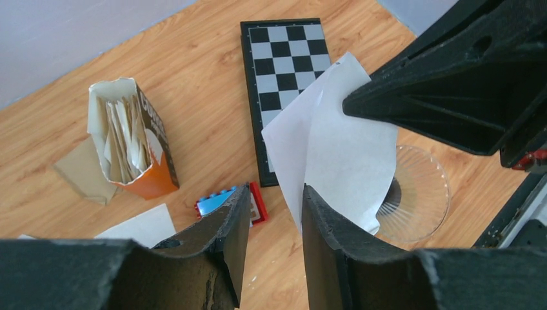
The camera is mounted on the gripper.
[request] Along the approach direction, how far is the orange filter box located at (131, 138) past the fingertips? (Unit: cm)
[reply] 15.8 cm.
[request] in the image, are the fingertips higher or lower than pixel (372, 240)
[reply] Higher.
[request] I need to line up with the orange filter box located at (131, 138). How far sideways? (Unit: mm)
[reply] 184 mm left.
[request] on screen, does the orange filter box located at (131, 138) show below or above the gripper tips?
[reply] Above.
